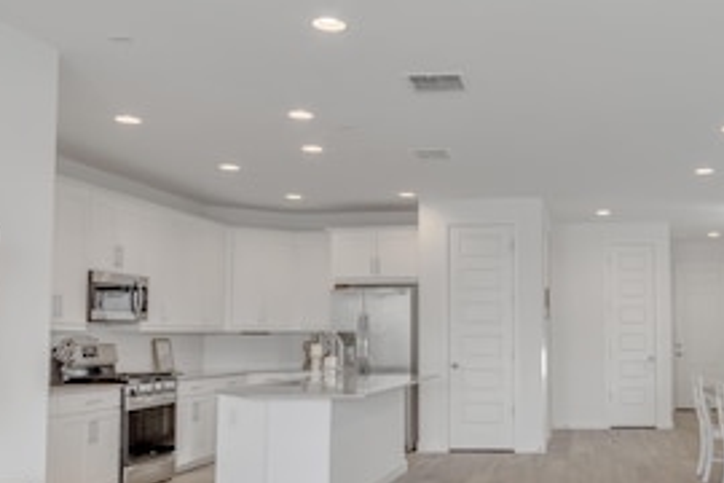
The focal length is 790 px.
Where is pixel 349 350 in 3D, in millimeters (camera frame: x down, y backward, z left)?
(1096, -8029, 72)

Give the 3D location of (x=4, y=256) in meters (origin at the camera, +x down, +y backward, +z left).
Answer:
(0.08, -3.91, 1.52)

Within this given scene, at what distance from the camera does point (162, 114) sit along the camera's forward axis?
212 inches

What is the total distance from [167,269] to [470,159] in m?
3.06

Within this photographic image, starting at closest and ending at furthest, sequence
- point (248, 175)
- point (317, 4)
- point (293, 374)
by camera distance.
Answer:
point (317, 4) → point (248, 175) → point (293, 374)

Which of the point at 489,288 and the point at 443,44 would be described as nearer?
the point at 443,44

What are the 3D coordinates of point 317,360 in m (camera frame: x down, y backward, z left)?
(0.93, -6.23, 0.30)

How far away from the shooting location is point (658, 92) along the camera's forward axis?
4.38 metres

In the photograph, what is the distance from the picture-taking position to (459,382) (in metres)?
8.06

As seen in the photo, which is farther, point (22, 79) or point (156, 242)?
point (156, 242)

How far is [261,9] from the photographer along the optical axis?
3.62m

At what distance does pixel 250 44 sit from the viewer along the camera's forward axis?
4048 millimetres

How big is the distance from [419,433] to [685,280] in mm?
5139

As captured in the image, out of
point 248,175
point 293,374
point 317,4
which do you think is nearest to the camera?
point 317,4

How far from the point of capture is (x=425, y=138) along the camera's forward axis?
567cm

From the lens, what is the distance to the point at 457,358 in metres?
8.05

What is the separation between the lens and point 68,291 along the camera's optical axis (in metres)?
6.48

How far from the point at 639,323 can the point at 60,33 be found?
7.51 meters

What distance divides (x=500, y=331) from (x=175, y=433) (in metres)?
3.13

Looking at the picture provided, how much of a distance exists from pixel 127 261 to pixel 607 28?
4847 millimetres

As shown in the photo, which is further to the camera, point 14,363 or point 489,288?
point 489,288

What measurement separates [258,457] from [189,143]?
231 cm

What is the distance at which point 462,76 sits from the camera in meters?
4.32
